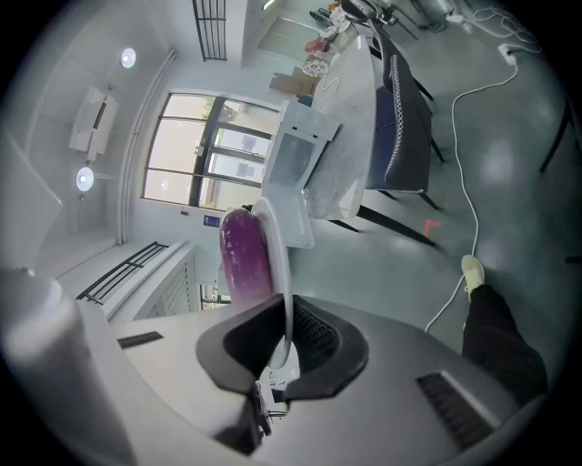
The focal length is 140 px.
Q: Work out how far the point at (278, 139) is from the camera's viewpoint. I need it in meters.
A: 0.550m
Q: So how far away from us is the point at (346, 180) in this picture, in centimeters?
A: 46.7cm
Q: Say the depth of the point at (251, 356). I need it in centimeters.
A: 6.7cm
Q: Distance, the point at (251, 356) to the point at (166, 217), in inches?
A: 179.1in
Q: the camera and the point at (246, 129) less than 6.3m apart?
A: Yes
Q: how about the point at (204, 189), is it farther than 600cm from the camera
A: No
